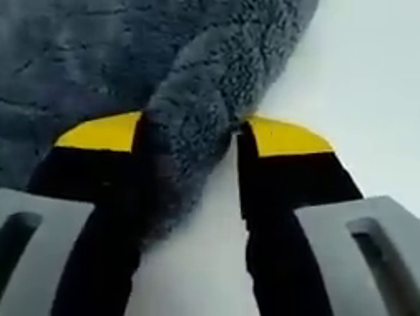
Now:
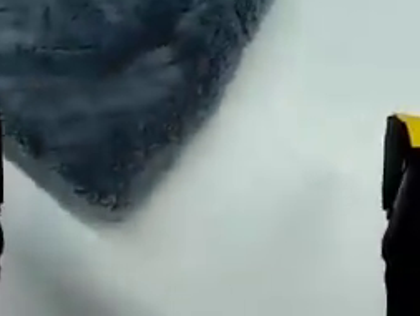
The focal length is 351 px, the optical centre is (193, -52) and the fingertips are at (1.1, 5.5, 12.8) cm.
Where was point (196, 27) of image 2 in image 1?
[170, 106]
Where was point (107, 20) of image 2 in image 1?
[67, 77]
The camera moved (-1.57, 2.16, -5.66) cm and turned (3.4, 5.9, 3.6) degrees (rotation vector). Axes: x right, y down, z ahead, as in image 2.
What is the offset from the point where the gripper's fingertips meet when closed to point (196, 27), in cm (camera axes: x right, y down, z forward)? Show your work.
Same point in image 1: (170, 106)
Lens distortion: significant, but it mostly cancels in the depth
Without the rotation = (170, 106) rotated by (-3.4, -5.9, -3.6) degrees = (143, 136)
Disparity in y = 136 - 27 = 109 px
Pixels from centre = 136 - (-52) = 188 px
Depth = (focal length * move down - pixels from centre * move ahead) / disparity = (351 * 2.16 - 188 * (-5.66)) / 109 = (758.16 - (-1064.08)) / 109 = 1822.24 / 109 = 16.7 cm
Right of the camera = (x - centre x) * depth / focal length = (196 - 193) * 16.7 / 351 = 0.1 cm
Down from the camera = (y - centre y) * depth / focal length = (27 - (-52)) * 16.7 / 351 = 3.8 cm
From the fingertips = (right, down, depth) - fingertips = (0.1, 3.8, 16.7) - (1.1, 5.5, 12.8) = (-1.0, -1.7, 3.9) cm
Between the fingers? no
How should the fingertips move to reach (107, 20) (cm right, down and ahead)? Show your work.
Same point in image 1: (67, 77)
Lens distortion: too large to triangulate
Depth ~ 16.9 cm
Right of the camera ~ -4.3 cm
Down from the camera ~ 3.6 cm
From the fingertips = (right, down, depth) - fingertips = (-4.3, 3.6, 16.9) - (1.1, 5.5, 12.8) = (-5.4, -1.9, 4.1) cm
Between the fingers? no
